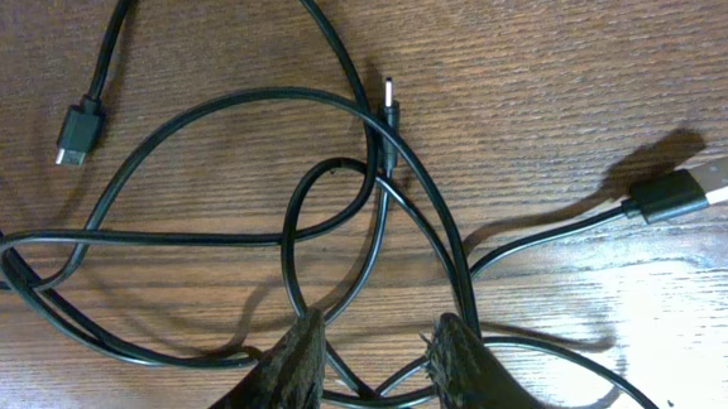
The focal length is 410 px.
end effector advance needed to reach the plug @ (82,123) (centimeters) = 6.8
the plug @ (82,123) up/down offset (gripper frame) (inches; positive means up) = 1.2
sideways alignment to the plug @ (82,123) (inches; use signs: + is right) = -4.2
